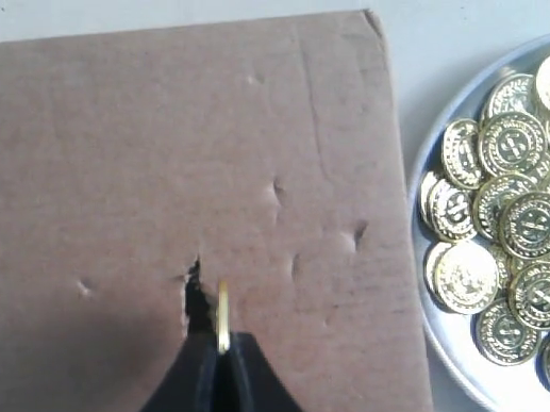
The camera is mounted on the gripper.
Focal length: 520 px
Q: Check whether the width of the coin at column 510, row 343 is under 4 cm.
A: Yes.
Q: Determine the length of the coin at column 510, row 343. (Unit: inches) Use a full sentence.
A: Taking its longest dimension, the coin at column 510, row 343 measures about 1.3 in.
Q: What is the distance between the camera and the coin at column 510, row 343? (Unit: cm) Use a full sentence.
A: Looking through the camera, the coin at column 510, row 343 is about 26.3 cm away.
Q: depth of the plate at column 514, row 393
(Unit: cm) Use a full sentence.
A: The distance between the lens and the plate at column 514, row 393 is 26.3 cm.
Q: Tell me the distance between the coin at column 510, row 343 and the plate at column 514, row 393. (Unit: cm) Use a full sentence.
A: Measured point to point, the coin at column 510, row 343 and the plate at column 514, row 393 are 2.5 cm apart.
